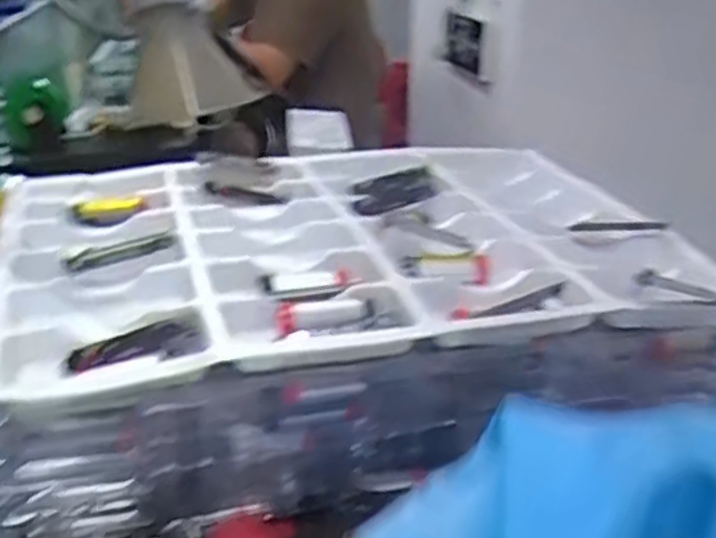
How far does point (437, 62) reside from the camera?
223.5cm

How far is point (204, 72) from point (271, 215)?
0.410m

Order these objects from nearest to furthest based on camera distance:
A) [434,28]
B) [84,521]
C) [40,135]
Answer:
[84,521] < [40,135] < [434,28]

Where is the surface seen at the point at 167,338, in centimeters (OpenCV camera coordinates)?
(-9.9, 3.6, 40.9)

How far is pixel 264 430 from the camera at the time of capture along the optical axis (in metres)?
0.416

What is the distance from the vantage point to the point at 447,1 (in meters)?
2.319

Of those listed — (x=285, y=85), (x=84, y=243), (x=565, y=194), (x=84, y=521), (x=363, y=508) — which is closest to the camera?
(x=84, y=521)

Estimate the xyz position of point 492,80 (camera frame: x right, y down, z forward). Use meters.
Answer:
(0.351, -0.490, 2.067)

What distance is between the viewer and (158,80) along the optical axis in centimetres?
92.6

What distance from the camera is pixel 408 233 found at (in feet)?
1.682

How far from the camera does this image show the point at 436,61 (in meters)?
2.258

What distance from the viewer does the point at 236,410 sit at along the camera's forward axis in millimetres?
405

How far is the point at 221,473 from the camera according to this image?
409 millimetres

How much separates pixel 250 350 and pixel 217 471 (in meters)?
0.067

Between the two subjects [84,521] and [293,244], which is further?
[293,244]

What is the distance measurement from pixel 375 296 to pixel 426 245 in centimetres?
7.7

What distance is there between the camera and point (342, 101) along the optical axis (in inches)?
85.89

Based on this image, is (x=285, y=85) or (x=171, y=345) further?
(x=285, y=85)

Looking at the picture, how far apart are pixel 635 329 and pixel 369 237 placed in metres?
0.169

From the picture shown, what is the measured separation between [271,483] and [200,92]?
0.615 metres

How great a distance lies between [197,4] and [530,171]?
0.447m

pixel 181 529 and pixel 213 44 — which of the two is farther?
pixel 213 44

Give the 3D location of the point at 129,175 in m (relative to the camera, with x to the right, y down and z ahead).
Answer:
(-0.184, -0.075, 0.633)
